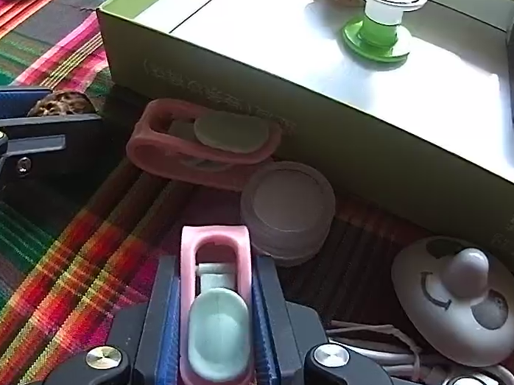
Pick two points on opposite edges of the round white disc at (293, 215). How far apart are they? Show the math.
Actual size ≈ 2.8 cm
Edges: (246, 184), (326, 237)
Apparent size = √((326 - 246)² + (237 - 184)²) = 96 px
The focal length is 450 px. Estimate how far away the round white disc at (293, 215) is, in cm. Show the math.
Depth = focal length · actual size / apparent size = 450 · 2.8 / 96 = 13.1 cm
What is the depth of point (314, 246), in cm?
12.6
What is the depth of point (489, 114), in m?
0.16
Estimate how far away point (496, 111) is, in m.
0.17
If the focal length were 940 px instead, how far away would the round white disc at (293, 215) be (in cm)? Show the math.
Depth = focal length · actual size / apparent size = 940 · 2.8 / 96 = 27.4 cm
